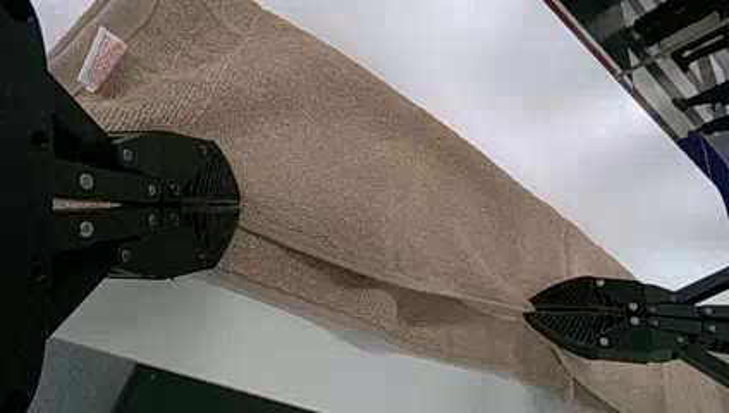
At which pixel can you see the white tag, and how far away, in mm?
(102, 59), 178 mm

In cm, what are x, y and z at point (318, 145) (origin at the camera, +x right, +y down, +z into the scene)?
(-3.0, -3.9, 24.3)

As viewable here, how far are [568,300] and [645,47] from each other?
4984 mm

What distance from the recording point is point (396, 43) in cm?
32.8

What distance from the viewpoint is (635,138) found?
1.976 feet

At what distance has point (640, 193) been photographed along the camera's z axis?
54.2 cm

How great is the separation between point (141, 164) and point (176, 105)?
0.220 ft

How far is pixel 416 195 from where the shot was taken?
0.28 metres

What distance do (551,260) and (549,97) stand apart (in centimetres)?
23.1

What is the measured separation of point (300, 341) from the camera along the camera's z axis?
0.21 metres

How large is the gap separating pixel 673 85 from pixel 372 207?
5409 millimetres

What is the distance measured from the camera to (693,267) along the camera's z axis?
57.2 centimetres

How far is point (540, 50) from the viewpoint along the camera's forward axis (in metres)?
0.49

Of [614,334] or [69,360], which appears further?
[69,360]

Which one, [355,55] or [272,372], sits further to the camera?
[355,55]

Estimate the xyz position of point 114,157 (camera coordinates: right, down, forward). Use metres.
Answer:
(-0.087, -0.016, 0.128)

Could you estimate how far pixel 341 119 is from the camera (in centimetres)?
25.7
